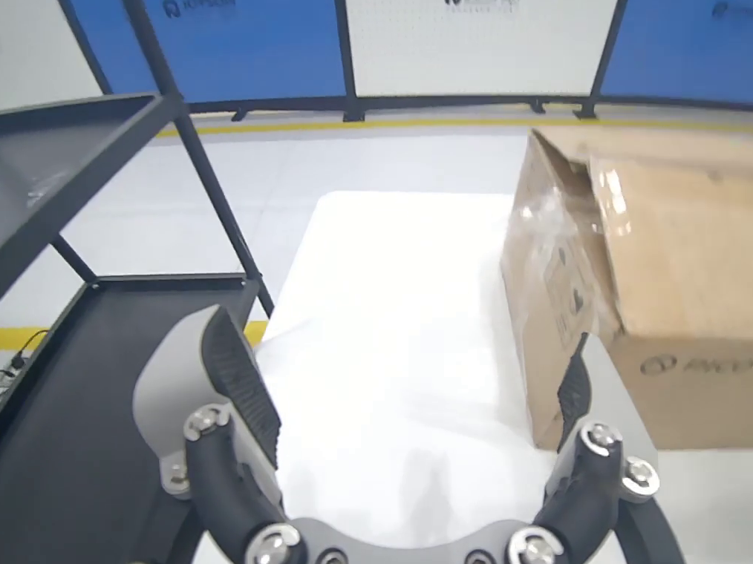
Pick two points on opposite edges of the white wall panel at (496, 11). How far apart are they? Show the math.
Physical size ≈ 142.3 cm
Opposite edges: (347, 11), (613, 11)
Size in pixels = 613 − 347 = 266 px
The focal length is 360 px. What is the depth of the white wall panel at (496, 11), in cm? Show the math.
Distance from the camera = focal length × physical size ÷ size in pixels = 360 × 142.3 ÷ 266 = 192.6 cm
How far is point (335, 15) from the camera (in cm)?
178.8
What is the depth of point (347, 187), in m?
1.69
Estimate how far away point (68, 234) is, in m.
1.50
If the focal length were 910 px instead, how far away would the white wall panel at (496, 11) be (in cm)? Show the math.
Distance from the camera = focal length × physical size ÷ size in pixels = 910 × 142.3 ÷ 266 = 486.8 cm
